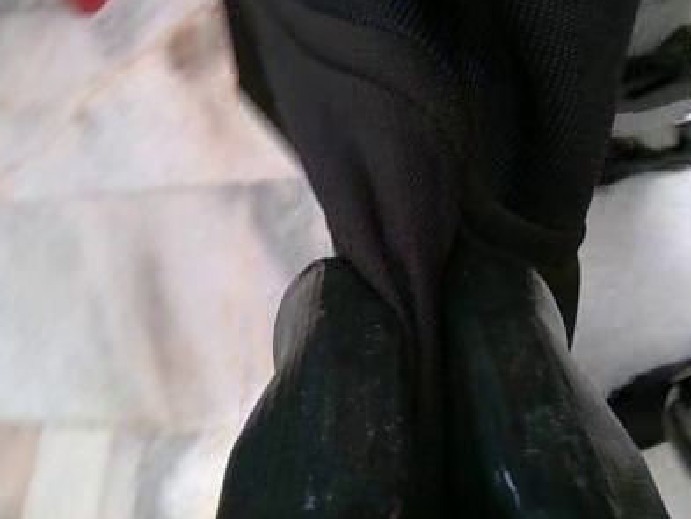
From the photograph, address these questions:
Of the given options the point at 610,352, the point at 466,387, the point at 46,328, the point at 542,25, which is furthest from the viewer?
the point at 46,328

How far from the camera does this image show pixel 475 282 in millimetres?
71

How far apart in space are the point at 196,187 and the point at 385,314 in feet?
2.99

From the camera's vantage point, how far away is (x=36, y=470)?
0.93 m

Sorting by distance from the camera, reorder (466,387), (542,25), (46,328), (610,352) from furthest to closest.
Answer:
(46,328)
(610,352)
(542,25)
(466,387)

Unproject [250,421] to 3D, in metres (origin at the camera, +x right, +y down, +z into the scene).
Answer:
(-0.008, 0.014, 0.063)

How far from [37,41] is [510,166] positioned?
1.13 metres

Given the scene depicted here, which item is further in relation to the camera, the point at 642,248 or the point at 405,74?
the point at 642,248

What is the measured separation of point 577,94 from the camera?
3.49 inches

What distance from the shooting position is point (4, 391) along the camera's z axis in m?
0.96

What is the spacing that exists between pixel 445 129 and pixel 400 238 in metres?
0.01

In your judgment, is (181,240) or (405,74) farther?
(181,240)

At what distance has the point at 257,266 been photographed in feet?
2.97

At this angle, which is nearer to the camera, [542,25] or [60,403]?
[542,25]

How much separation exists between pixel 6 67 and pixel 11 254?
29.3 cm

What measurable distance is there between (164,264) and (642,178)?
59.6cm

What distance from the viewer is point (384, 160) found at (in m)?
0.08

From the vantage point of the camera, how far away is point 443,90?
0.259 ft

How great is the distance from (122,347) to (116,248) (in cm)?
13.4

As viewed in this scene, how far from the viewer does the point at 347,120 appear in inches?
3.28

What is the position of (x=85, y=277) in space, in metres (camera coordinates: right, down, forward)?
(-0.352, 0.024, 0.964)

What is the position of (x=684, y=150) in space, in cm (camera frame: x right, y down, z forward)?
(35.4, -11.4, 72.9)

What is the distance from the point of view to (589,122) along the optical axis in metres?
0.09
